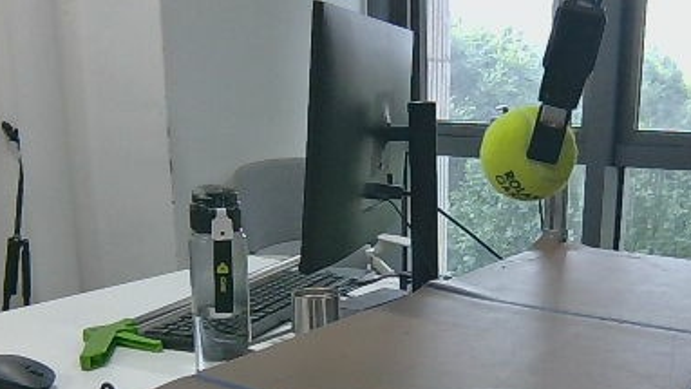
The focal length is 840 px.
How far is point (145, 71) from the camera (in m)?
2.25
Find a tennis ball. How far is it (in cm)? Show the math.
Pixel: (520, 178)
Edges: (489, 128), (566, 183)
Size in pixels = sqrt((566 - 489)^2 + (183 - 128)^2) = 95 px
Real size: about 6.2 cm
Depth = focal length * real size / size in pixels = 840 * 6.2 / 95 = 54.8 cm
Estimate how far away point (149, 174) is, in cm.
233.3
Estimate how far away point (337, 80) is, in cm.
101.8
